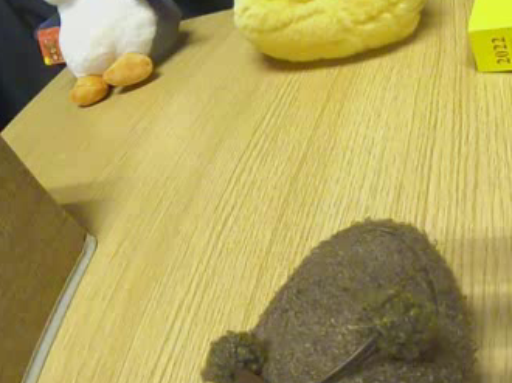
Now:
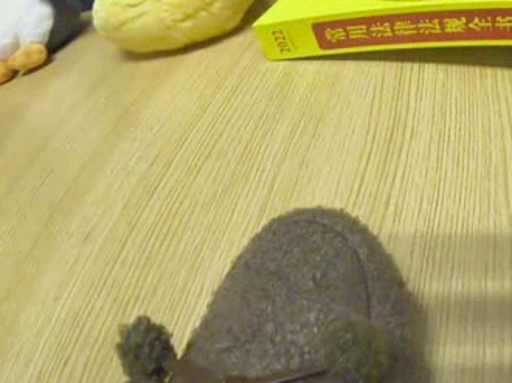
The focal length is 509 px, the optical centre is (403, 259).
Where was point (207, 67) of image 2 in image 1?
[400, 78]
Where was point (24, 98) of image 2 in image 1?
[133, 120]
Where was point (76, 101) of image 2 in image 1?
[225, 120]
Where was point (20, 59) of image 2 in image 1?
[120, 73]
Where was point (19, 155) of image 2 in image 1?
[164, 185]
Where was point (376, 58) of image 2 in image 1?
out of view
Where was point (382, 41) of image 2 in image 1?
out of view
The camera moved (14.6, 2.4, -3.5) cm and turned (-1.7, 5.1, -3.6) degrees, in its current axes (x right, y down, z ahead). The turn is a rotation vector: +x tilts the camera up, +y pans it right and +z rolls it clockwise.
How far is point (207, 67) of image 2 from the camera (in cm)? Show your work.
Same point in image 1: (400, 78)
Lens distortion: too large to triangulate
Estimated depth ≈ 38.7 cm
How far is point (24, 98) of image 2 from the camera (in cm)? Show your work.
Same point in image 1: (133, 120)
Lens distortion: too large to triangulate
Estimated depth ≈ 42.1 cm
